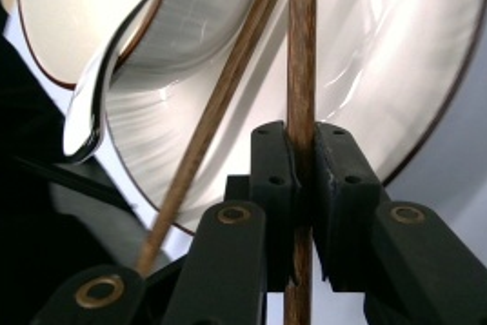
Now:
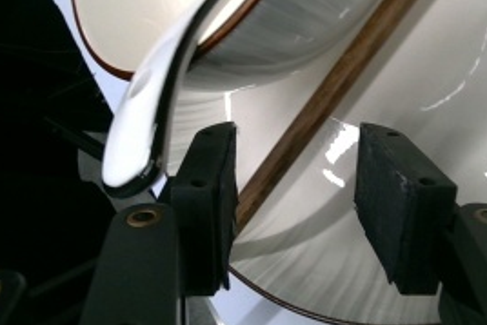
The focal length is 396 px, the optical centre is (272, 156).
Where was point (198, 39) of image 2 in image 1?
[119, 50]
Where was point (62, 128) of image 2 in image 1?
[33, 164]
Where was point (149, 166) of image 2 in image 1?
[92, 136]
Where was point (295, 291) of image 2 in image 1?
hidden
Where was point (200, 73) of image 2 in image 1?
[127, 75]
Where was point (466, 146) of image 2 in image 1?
[338, 103]
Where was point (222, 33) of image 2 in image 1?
[135, 44]
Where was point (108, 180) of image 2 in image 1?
[67, 150]
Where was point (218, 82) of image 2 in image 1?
[145, 81]
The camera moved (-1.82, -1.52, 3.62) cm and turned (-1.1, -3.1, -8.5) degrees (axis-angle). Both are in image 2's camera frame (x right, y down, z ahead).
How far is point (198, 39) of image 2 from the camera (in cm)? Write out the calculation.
Same point in image 1: (119, 50)
Lens distortion: small
Corrected for the turn = (119, 50) rotated by (1.1, 3.1, 8.5) degrees = (160, 24)
Disparity in x = 160 - 198 = -38 px
Pixels from centre = 160 - 272 = -112 px
Depth = (focal length * move right - pixels from centre * move ahead) / disparity = (396 * (-1.82) - (-112) * 3.62) / (-38) = (-720.72 - (-405.44)) / (-38) = -315.28 / (-38) = 8.3 cm
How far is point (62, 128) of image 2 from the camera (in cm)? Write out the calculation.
Same point in image 1: (33, 164)
Lens distortion: small
Corrected for the turn = (33, 164) rotated by (1.1, 3.1, 8.5) degrees = (63, 123)
Disparity in y = 123 - 128 = -5 px, too small to triangulate
Depth ≈ 112.3 cm
